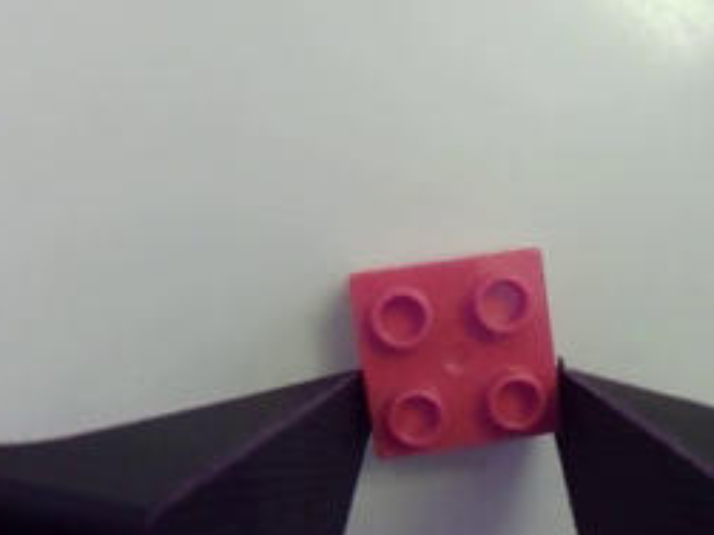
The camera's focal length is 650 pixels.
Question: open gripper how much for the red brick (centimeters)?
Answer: 3.0 centimetres.

